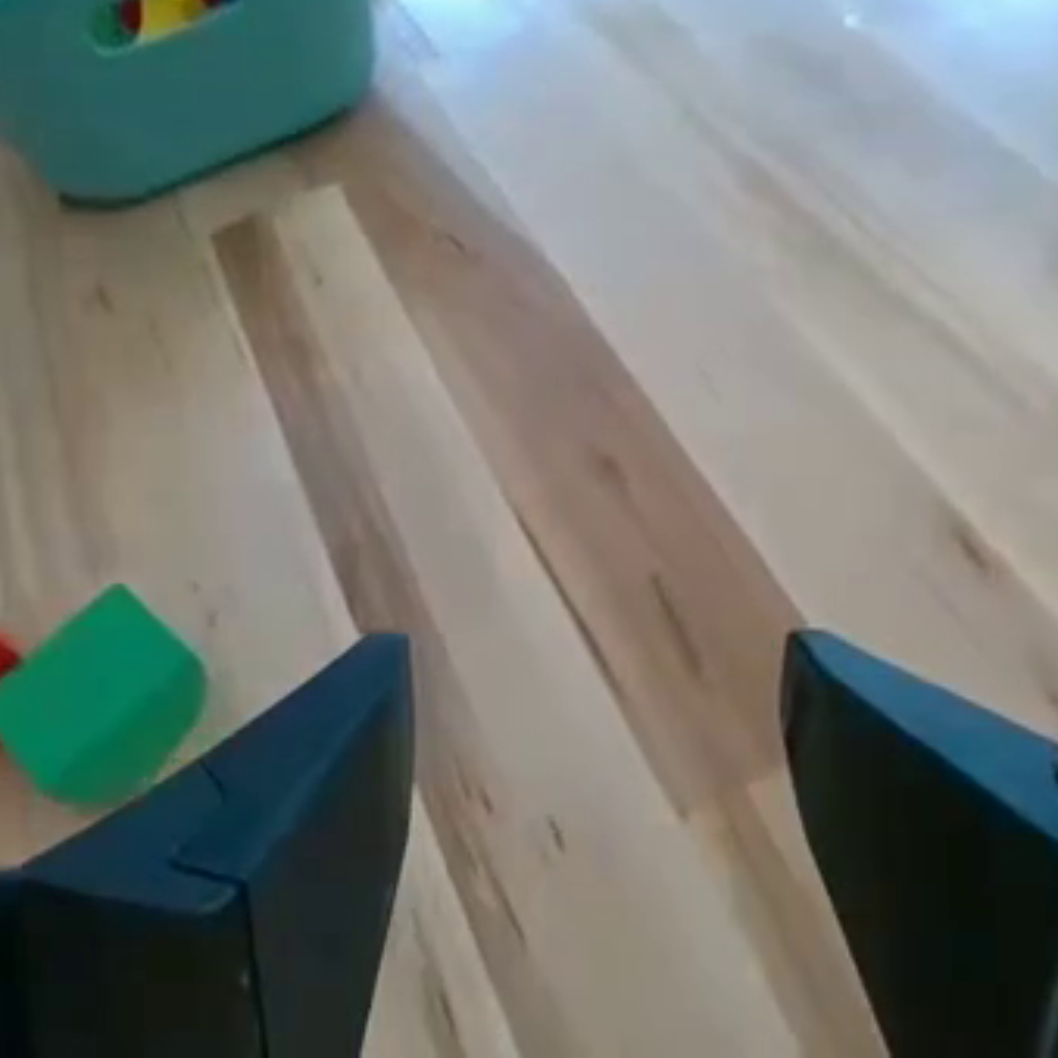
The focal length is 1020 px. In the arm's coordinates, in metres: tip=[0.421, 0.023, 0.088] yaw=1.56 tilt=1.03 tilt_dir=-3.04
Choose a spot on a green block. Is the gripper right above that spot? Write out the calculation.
Green block: at (92, 713)
Spot straight below the gripper: (668, 925)
Offset right in the picture ≈ -0.111 m
Offset up in the picture ≈ 0.038 m
Picture right, in the arm's axes = (cos(yaw), sin(yaw)) = (cos(1.56), sin(1.56)) = (0.011, 1.000)
Picture up, in the arm's axes = (-sin(yaw), cos(yaw)) = (-1.000, 0.011)
Move = offset right × picture right + offset up × picture up = -0.111 × (0.011, 1.000) + 0.038 × (-1.000, 0.011) = (-0.039, -0.111) m
New position = tip + move = (0.421, 0.023) + (-0.039, -0.111) = (0.382, -0.088) m
Distance to move = √((-0.039)² + (-0.111)²) = 0.118 m
Lined up (within 0.02 m)? 0.118 ≥ 0.02, so no
